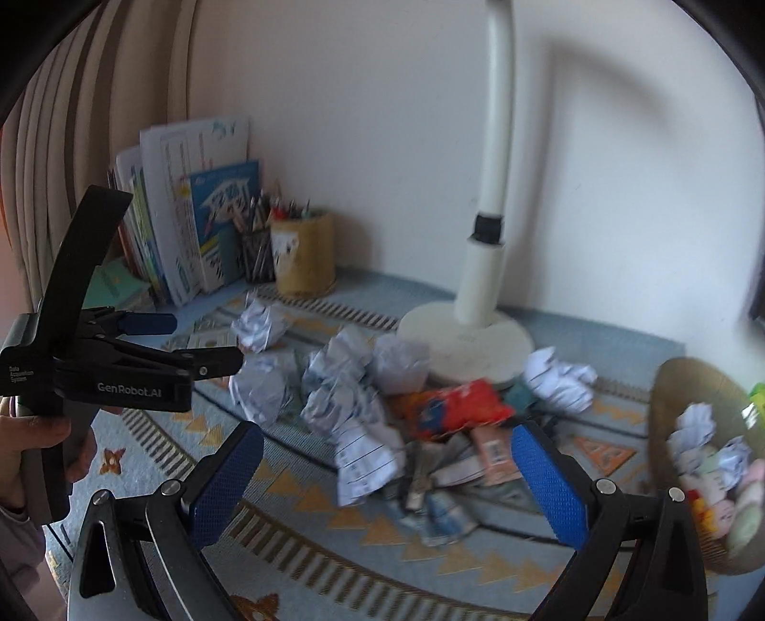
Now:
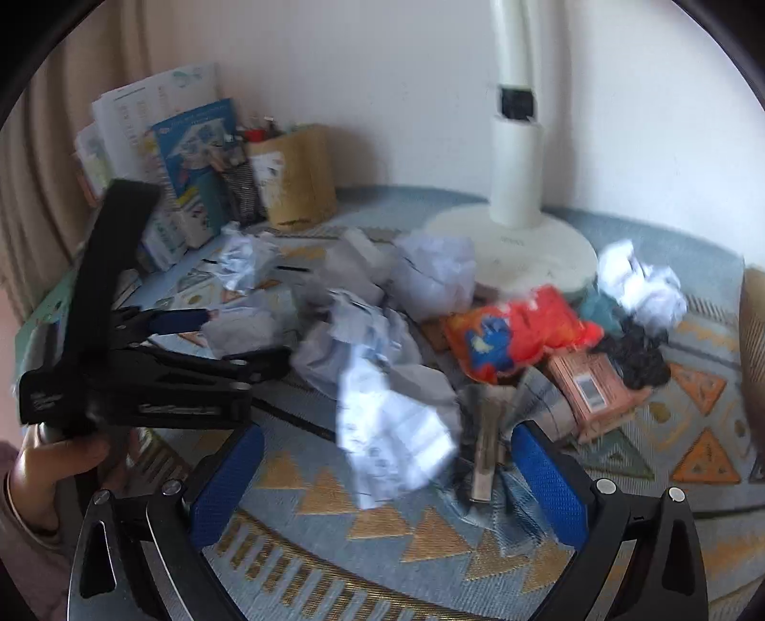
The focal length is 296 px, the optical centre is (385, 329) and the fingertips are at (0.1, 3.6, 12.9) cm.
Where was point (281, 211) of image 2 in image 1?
[289, 281]
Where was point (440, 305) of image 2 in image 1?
[402, 387]
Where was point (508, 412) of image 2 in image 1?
[436, 459]
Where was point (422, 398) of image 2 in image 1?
[383, 443]
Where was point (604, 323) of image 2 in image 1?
[518, 407]
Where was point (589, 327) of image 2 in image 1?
[506, 410]
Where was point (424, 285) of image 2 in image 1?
[393, 372]
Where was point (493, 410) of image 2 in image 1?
[427, 457]
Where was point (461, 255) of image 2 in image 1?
[420, 355]
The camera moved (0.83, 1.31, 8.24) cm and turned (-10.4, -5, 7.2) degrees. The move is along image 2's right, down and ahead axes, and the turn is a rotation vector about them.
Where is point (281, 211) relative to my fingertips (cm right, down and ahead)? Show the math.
Same point in image 1: (289, 281)
Lens distortion: too large to triangulate
Depth by eye ~ 29.9 cm
Right of the camera ~ -11.7 cm
Down from the camera ~ -13.3 cm
From the fingertips = (right, down, depth) - fingertips = (-11.7, -13.3, 29.9) - (0.1, 3.6, 12.9) = (-11.8, -16.9, 17.0) cm
Between the fingers? no
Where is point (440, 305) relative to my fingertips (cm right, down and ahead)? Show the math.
Same point in image 1: (402, 387)
Lens distortion: small
Corrected for the turn = (402, 387) rotated by (10.4, 5, -7.2) degrees = (431, 329)
Shift in y = 329 - 305 = 24 px
Pixels from centre = 329 - 329 = 0 px
Depth = (focal length * move down - pixels from centre * move ahead) / shift = (296 * 1.31 - 0 * 8.24) / 24 = (387.76 - 0) / 24 = 387.76 / 24 = 16.2 cm
Right of the camera = (x - centre x) * depth / focal length = (440 - 385) * 16.2 / 296 = 3.0 cm
Down from the camera = (y - centre y) * depth / focal length = (305 - 329) * 16.2 / 296 = -1.3 cm
From the fingertips = (right, down, depth) - fingertips = (3.0, -1.3, 16.2) - (0.1, 3.6, 12.9) = (2.9, -4.9, 3.3) cm
Between the fingers? no
